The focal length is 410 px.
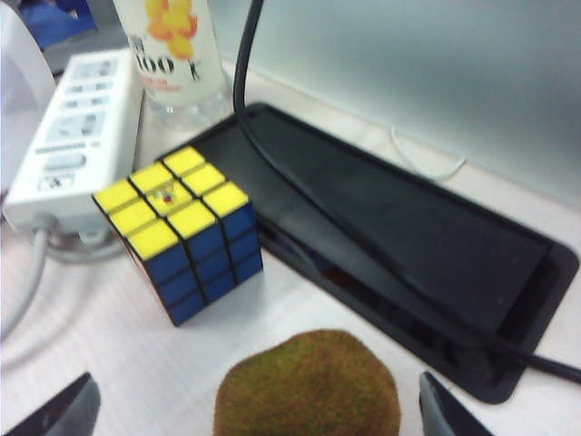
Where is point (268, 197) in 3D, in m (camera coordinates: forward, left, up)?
(0.269, 0.018, 0.012)

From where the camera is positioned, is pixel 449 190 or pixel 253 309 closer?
pixel 253 309

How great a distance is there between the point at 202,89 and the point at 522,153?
9.00 inches

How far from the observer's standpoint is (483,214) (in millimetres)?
249

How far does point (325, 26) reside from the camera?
0.318 m

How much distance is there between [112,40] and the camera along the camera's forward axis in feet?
1.449

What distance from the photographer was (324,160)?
292mm

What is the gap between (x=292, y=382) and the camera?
14.0cm

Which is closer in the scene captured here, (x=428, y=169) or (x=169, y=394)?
(x=169, y=394)

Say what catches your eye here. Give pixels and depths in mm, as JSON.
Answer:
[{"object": "puzzle cube", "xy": [182, 232], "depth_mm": 182}, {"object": "bottle", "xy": [177, 54], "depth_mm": 285}, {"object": "power strip", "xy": [77, 127], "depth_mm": 268}, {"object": "black tray", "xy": [399, 236], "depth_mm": 240}, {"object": "kiwi", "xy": [309, 386], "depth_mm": 139}]

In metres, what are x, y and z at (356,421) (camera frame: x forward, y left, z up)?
(0.135, -0.020, -0.067)

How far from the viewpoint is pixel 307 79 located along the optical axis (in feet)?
1.182

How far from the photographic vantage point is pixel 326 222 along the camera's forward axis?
0.250 meters

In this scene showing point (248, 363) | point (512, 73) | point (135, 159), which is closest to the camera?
point (248, 363)

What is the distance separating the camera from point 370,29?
295mm

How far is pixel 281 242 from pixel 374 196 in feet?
0.223

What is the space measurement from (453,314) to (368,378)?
7.6cm

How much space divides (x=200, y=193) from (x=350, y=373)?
108 millimetres
